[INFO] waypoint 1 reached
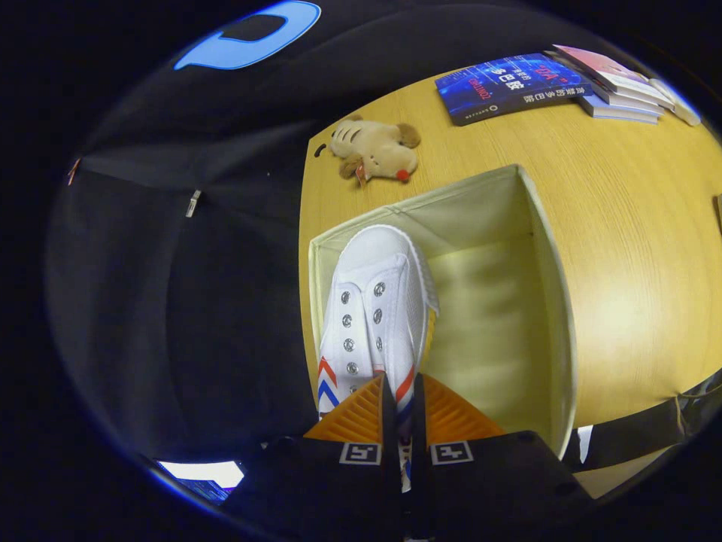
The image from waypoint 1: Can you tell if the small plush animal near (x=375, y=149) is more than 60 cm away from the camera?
No
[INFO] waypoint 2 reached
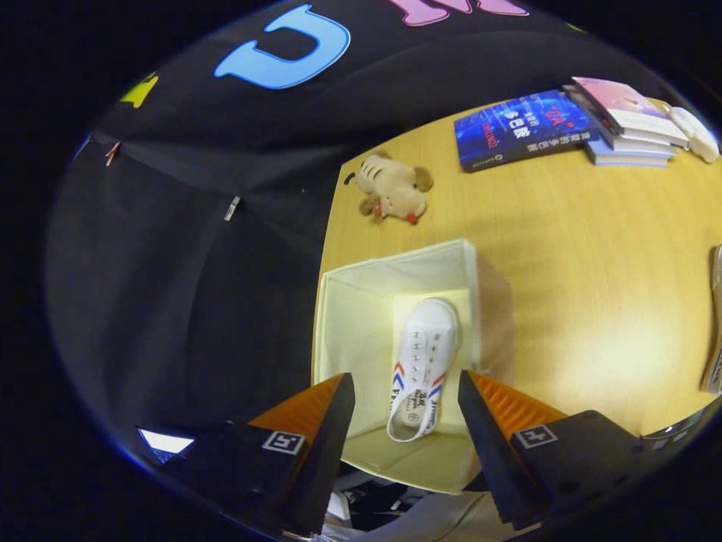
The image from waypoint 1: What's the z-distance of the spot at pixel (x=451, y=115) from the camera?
31.2 cm
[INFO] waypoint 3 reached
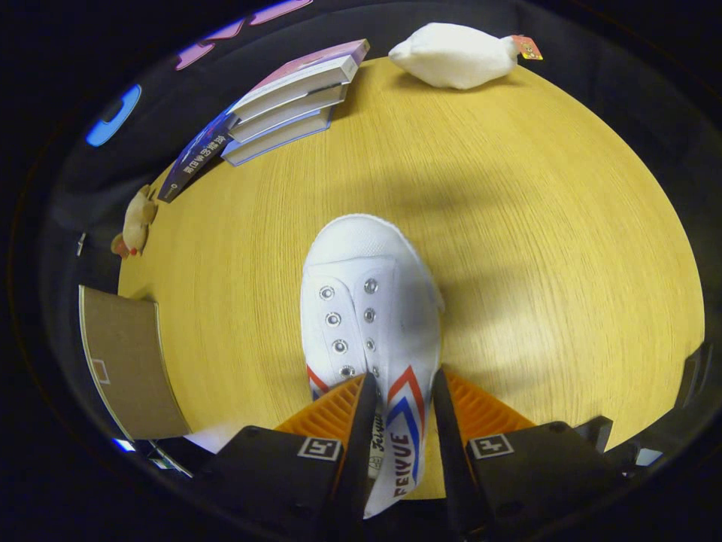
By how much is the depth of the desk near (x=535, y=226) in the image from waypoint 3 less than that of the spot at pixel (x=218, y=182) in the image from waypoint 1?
60.1 cm
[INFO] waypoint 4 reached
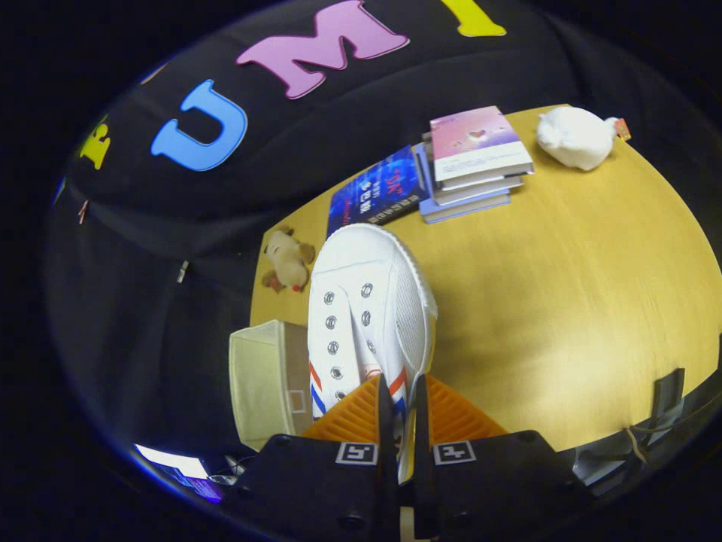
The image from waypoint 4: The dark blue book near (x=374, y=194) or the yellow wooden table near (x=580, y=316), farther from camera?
The dark blue book
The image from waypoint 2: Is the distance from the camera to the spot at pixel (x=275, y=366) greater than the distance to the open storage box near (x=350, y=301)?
Yes
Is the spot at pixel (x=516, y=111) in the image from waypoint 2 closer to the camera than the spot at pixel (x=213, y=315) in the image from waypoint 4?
Yes
